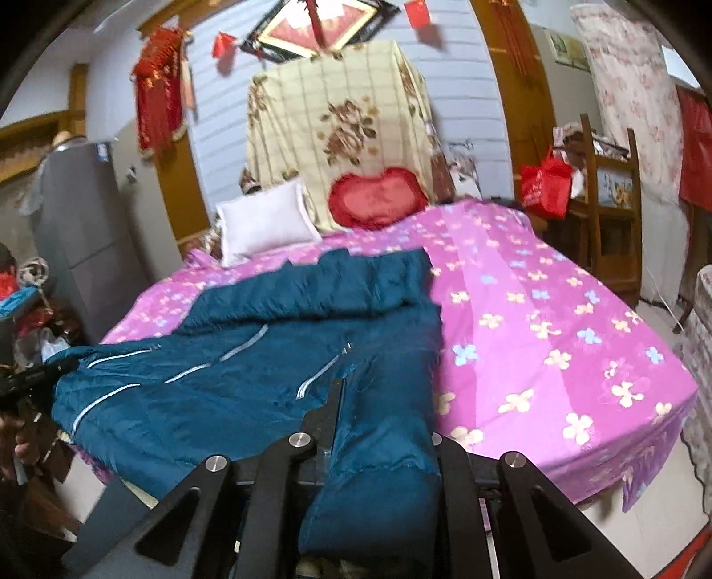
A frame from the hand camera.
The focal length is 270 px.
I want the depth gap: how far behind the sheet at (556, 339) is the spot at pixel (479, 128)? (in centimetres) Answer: 76.7 centimetres
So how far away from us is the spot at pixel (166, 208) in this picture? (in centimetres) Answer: 139.0 centimetres
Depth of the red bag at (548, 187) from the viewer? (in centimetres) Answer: 92.3 centimetres
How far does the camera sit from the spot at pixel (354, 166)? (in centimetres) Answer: 120.2 centimetres
